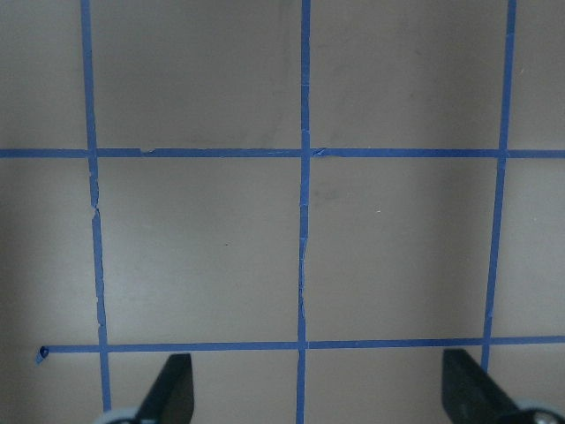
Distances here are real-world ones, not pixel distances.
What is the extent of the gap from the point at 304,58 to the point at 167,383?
0.413 meters

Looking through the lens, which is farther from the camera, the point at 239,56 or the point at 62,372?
the point at 62,372

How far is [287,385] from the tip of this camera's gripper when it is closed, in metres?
0.399

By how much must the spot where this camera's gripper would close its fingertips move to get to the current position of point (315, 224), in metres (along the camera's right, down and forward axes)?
(0.026, -0.044, 0.334)

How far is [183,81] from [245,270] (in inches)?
9.10

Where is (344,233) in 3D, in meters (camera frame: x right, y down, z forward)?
(0.074, 0.025, 0.498)

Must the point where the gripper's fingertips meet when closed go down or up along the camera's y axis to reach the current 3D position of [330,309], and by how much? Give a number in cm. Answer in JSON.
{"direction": "down", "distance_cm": 6.2}

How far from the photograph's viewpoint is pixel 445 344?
527 millimetres

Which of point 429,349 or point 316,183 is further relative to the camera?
point 429,349

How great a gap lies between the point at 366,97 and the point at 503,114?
0.543 feet

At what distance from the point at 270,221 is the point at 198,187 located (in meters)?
0.094

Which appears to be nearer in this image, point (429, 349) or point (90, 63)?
point (90, 63)

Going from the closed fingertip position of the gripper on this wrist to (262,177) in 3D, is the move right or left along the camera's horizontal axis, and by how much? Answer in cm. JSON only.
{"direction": "left", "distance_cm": 3.7}

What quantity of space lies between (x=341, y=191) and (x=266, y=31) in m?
0.200

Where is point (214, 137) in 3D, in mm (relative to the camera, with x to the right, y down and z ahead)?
(-80, -88, 473)

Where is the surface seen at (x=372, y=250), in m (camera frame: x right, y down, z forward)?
(0.108, 0.045, 0.503)

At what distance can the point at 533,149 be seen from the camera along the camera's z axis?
19.41 inches

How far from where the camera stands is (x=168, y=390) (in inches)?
4.73

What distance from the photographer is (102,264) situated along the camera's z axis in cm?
48.9

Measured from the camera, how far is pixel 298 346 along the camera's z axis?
51.7 cm

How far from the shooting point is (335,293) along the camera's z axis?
1.670 ft

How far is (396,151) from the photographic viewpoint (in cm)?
48.6

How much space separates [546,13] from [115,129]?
0.512 meters

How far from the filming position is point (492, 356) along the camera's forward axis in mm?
532

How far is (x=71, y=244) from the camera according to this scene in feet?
1.586
